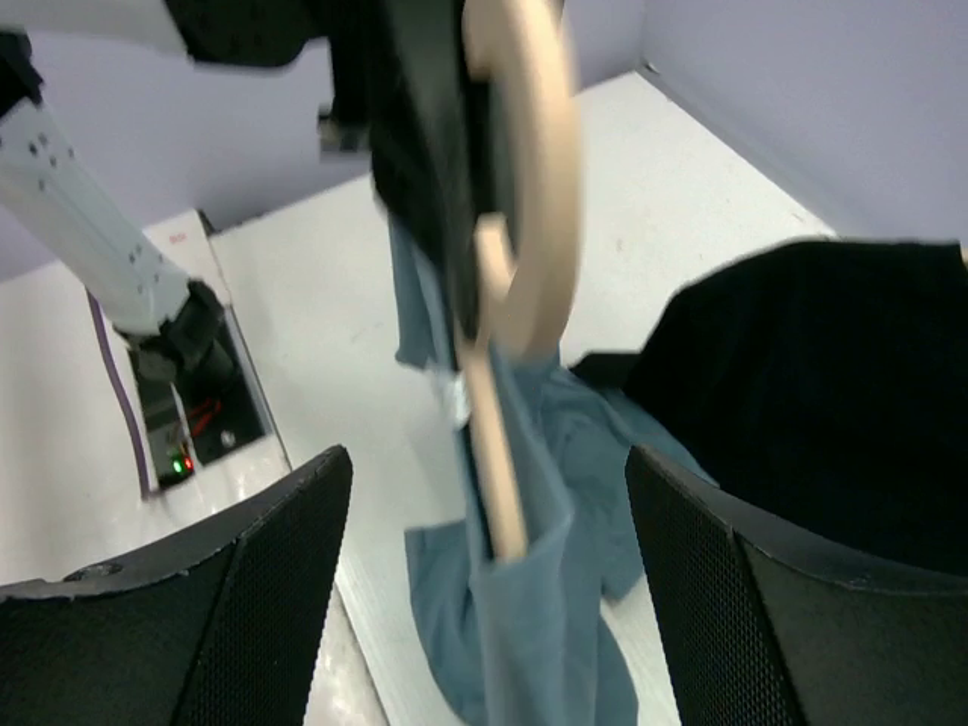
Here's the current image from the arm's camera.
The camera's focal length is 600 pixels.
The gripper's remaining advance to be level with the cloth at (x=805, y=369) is 19.4 cm.
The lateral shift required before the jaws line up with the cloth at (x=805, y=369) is 22.5 cm right.
